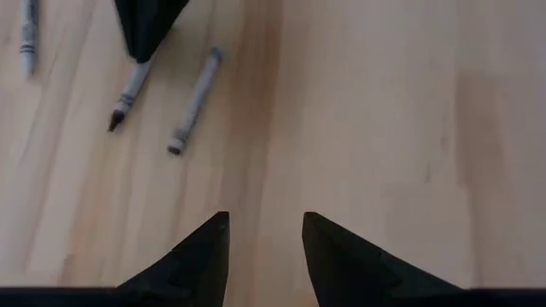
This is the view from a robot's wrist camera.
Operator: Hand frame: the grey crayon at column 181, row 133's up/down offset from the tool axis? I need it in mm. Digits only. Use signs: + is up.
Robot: 13
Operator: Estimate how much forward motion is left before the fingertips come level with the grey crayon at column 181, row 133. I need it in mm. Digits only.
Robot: 96
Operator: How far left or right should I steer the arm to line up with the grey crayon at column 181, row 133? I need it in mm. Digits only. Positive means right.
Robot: -50
